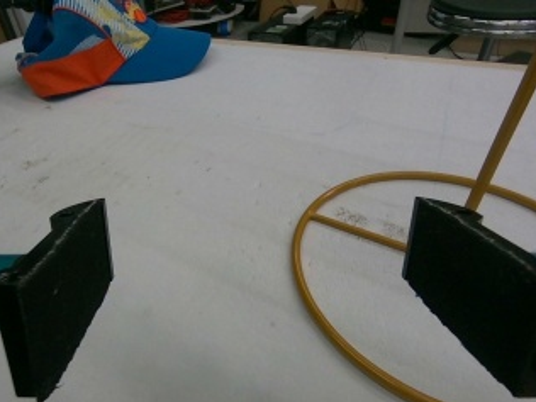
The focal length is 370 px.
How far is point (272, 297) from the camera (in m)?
0.183
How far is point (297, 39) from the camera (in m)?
1.645
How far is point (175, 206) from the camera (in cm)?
24.5
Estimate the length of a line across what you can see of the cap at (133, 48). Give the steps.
Real span ≈ 21.6 cm
Edge pixels: (24, 48), (207, 48)
Span in the image = 207 − 24 = 183 px
